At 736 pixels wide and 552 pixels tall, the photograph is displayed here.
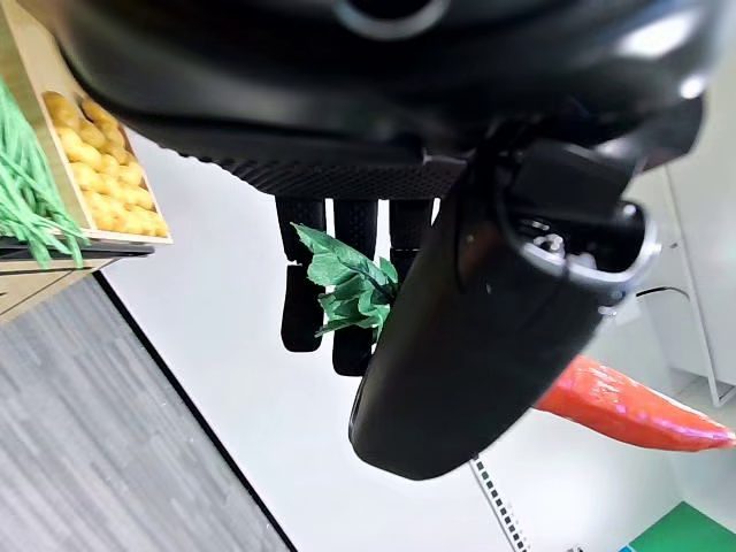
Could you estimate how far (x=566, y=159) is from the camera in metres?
0.050

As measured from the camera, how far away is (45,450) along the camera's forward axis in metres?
1.009

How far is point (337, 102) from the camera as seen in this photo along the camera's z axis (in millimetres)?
48

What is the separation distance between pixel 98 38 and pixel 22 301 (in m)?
1.132

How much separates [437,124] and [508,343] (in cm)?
3.7

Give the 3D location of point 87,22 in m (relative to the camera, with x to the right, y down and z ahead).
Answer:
(-0.037, -0.033, 0.042)

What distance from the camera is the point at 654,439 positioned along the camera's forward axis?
0.138 metres

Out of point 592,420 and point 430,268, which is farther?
point 592,420

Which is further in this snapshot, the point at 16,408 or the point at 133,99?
the point at 16,408

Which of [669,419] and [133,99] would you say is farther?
[669,419]

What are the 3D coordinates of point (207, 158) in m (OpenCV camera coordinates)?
(-0.033, -0.024, 0.064)

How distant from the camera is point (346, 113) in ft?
0.161

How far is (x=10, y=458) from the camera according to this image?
0.902 meters

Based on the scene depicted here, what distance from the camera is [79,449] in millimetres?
1121

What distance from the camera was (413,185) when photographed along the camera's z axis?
0.086 metres

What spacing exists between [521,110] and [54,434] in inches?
60.10

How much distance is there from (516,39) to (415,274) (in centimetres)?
3.7

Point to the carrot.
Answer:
(631, 408)
